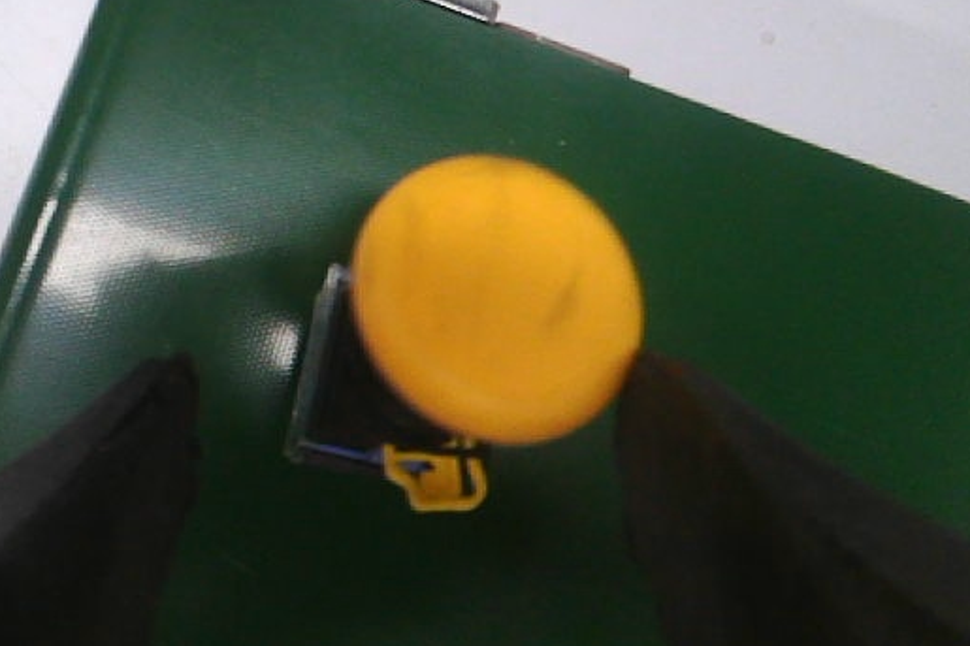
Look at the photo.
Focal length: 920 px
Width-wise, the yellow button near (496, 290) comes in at 4.4 cm.
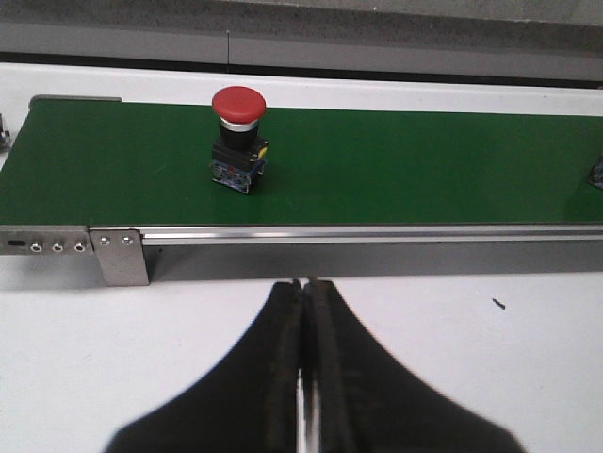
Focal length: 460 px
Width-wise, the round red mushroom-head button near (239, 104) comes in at 3.6 cm.
